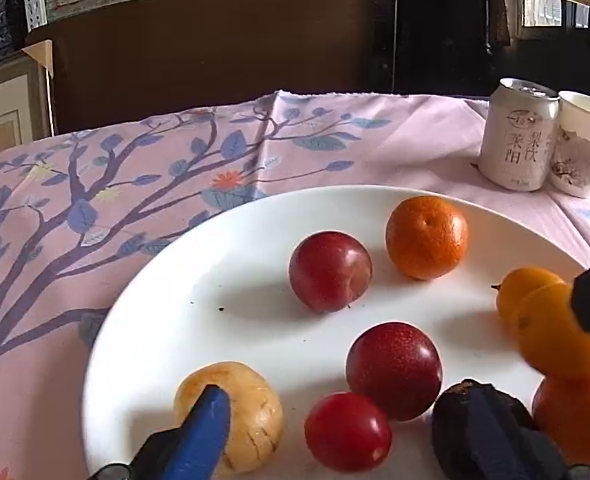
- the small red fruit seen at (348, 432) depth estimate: 13.4 centimetres
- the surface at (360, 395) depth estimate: 15.3 centimetres
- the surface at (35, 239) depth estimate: 29.3 centimetres
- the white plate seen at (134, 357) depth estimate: 17.4 centimetres
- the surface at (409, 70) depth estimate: 96.1 centimetres
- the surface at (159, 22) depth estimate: 90.3 centimetres
